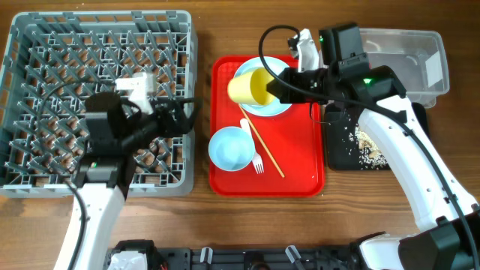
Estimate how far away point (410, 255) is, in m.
0.455
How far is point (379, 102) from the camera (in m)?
0.480
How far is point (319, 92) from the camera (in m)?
0.603
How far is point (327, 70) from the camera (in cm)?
60.0
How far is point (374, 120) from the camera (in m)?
0.476
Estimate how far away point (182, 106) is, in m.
0.635
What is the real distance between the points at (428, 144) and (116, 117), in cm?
46.5
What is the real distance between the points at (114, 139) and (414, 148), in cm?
44.6
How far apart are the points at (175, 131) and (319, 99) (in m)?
0.273
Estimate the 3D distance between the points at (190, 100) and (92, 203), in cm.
26.4
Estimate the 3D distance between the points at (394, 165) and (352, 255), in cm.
31.1
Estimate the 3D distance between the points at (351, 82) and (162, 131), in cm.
35.7
